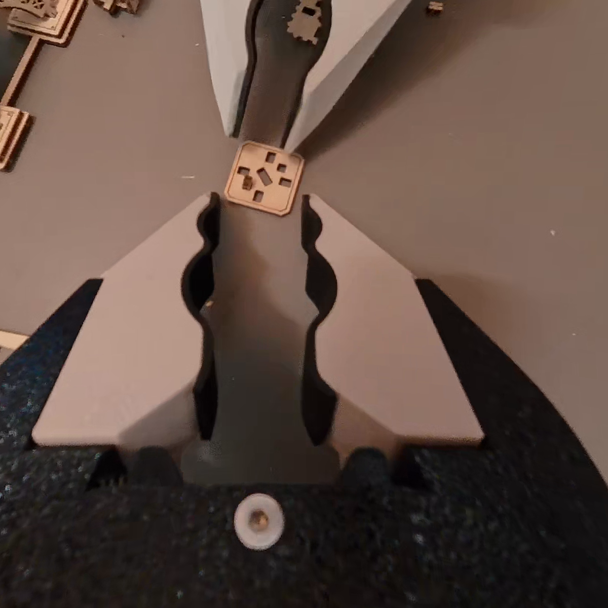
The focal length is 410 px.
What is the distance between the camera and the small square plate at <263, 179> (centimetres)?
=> 15.0 cm
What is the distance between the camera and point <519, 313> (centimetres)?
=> 15.5 cm
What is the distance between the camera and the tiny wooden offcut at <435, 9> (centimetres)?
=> 16.0 cm
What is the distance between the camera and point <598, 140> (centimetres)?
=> 16.4 cm
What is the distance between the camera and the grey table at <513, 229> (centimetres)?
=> 15.8 cm
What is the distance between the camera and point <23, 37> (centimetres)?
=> 14.5 cm
